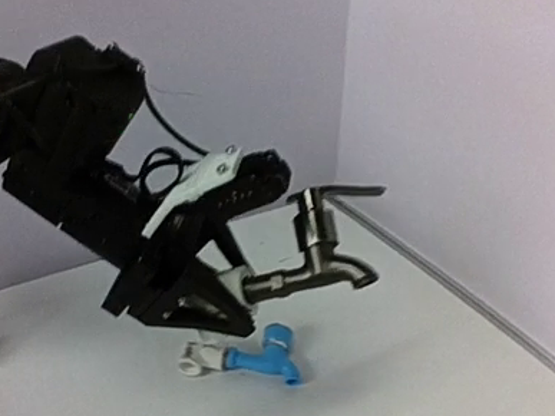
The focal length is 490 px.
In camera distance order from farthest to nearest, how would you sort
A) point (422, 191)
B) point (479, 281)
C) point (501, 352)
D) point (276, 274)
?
point (422, 191) > point (479, 281) > point (501, 352) > point (276, 274)

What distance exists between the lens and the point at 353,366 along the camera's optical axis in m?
0.626

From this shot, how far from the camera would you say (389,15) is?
0.818m

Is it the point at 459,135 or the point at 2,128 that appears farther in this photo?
the point at 459,135

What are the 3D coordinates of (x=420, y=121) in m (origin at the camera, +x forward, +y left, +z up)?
(0.821, -0.246, 0.151)

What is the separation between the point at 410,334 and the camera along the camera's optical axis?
0.682 m

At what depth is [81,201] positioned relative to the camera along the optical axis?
11.78 inches

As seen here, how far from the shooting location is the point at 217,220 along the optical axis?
30.6 centimetres

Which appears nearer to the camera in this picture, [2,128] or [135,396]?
[2,128]

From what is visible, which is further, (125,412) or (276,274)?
(125,412)

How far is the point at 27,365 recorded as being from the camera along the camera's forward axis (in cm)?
59.2

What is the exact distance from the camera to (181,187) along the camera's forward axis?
0.991ft

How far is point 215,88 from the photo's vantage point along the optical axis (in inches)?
32.55

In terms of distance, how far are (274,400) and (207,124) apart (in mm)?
488

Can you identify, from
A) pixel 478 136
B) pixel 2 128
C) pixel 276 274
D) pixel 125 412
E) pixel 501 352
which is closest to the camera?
pixel 2 128

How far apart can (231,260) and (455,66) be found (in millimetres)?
545

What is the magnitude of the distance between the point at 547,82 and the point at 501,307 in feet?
1.208

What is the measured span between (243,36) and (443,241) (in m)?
0.495

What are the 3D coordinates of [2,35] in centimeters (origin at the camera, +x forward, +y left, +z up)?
(59.7, 38.4, 25.2)

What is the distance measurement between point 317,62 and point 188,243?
2.267ft

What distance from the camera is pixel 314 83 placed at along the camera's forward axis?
3.074 feet

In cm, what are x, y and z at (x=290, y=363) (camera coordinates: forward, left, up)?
(60.0, -1.7, -19.5)

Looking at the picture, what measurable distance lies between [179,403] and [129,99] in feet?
1.372
